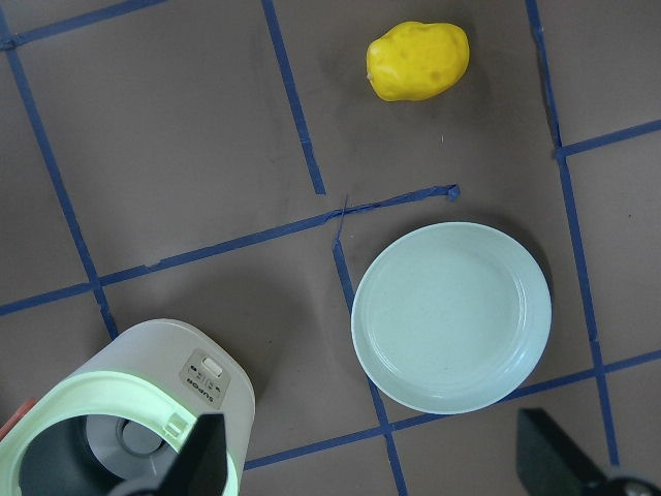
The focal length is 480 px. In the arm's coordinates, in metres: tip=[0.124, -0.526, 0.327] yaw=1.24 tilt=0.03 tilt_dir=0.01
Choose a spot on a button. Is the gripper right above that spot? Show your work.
Button: pixel (212, 366)
Spot straight below the gripper: (342, 266)
Gap right in the picture ≈ -0.120 m
Gap up in the picture ≈ -0.077 m
Picture right, in the arm's axes = (cos(yaw), sin(yaw)) = (cos(1.24), sin(1.24)) = (0.325, 0.946)
Picture up, in the arm's axes = (-sin(yaw), cos(yaw)) = (-0.946, 0.325)
Move = gap right · picture right + gap up · picture up = -0.120 · (0.325, 0.946) + (-0.077) · (-0.946, 0.325) = (0.034, -0.139) m
Target = tip + move = (0.124, -0.526) + (0.034, -0.139) = (0.158, -0.665) m
Length of the move = √(0.034² + (-0.139)²) = 0.143 m
Lined up (within 0.02 m)? 0.143 ≥ 0.02, so no
